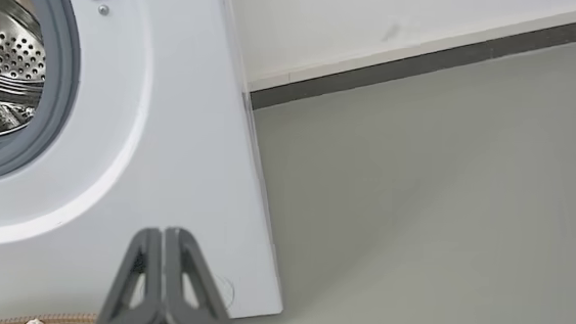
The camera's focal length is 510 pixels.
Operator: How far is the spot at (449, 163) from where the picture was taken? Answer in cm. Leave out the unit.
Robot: 93.3
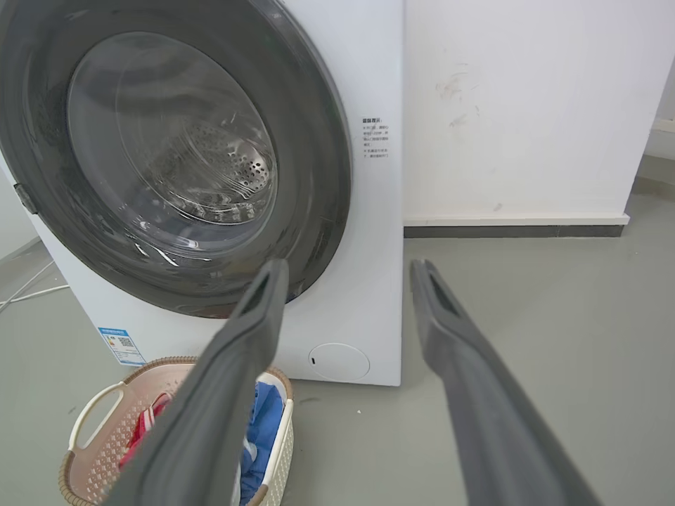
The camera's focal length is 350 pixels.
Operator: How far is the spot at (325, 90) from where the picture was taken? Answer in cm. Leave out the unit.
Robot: 34.3
